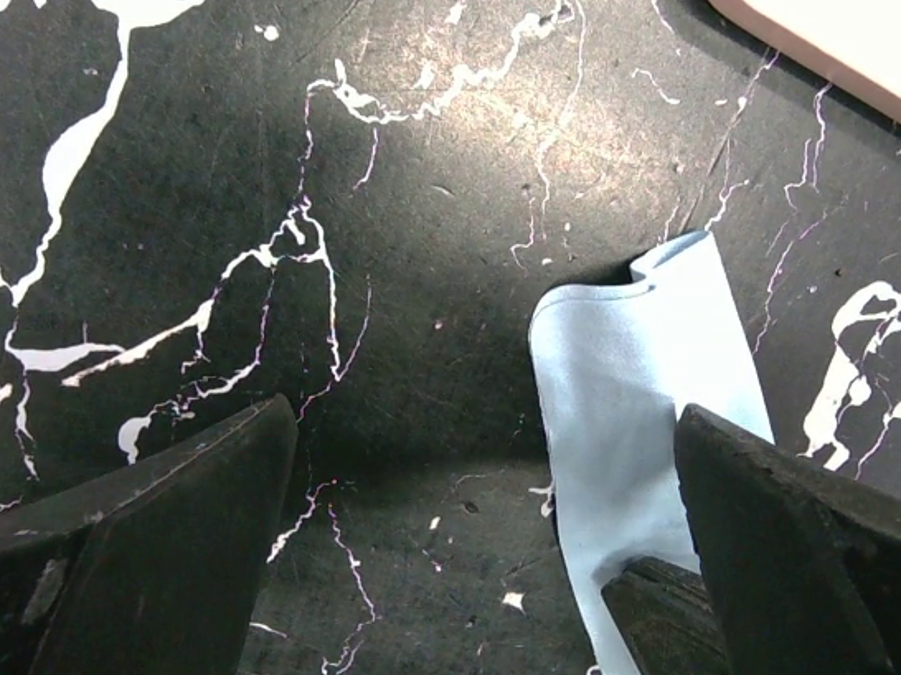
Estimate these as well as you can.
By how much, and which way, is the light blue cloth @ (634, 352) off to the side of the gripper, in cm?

3.8 centimeters to the right

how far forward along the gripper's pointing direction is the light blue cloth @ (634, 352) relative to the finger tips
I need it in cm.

1.8 centimeters

